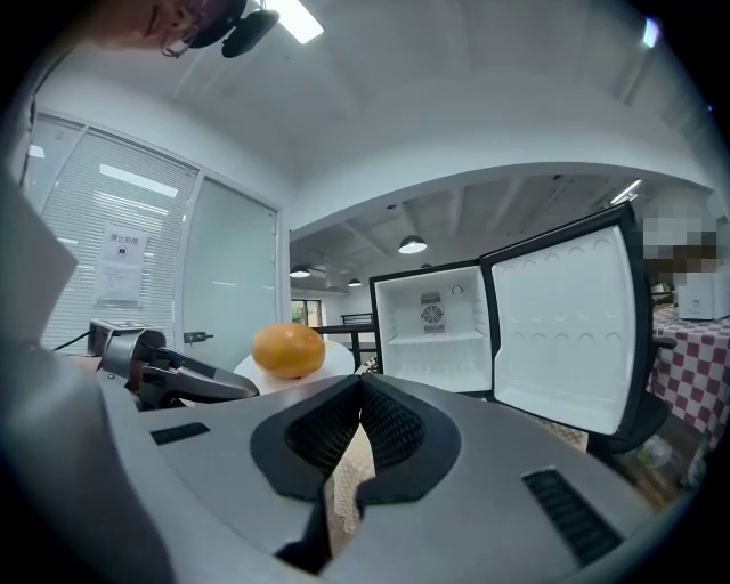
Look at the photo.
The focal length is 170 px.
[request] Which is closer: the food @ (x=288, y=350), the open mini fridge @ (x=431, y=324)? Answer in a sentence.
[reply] The food is closer.
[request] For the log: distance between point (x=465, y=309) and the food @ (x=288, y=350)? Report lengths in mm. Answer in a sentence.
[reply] I get 761 mm.
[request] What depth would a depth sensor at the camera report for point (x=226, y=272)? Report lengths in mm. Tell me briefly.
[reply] Around 1242 mm.
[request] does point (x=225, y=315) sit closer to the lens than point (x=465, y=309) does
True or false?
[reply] false
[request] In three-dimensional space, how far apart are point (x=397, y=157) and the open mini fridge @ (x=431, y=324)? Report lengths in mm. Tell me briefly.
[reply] Roughly 1681 mm.
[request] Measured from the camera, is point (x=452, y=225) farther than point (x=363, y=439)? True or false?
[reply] true
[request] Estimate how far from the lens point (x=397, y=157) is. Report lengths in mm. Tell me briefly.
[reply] Estimated at 1504 mm.
